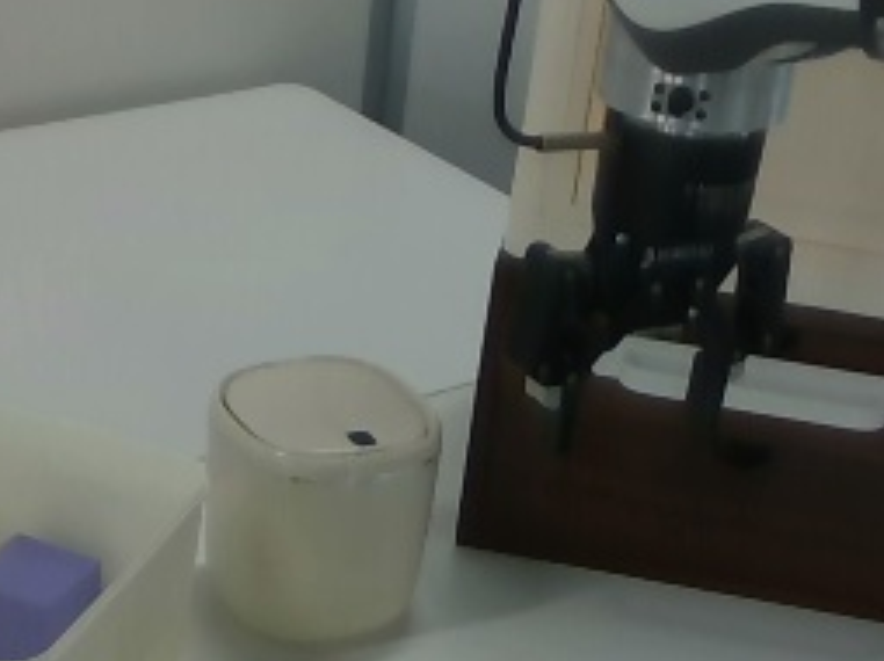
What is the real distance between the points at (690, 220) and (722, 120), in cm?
5.0
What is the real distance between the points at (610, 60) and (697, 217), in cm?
8.1
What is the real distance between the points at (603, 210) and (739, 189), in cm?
6.3
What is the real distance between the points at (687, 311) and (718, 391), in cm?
5.5
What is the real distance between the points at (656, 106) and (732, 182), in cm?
5.3
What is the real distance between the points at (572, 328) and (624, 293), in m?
0.03
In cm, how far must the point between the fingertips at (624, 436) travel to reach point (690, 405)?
4.4
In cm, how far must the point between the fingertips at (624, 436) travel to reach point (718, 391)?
5.2
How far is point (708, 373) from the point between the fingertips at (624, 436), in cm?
5.3
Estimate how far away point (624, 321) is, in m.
1.00
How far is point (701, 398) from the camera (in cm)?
107.3
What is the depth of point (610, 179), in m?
0.98
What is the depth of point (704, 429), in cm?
107.4
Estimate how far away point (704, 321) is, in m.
1.04
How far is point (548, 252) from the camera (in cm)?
98.3
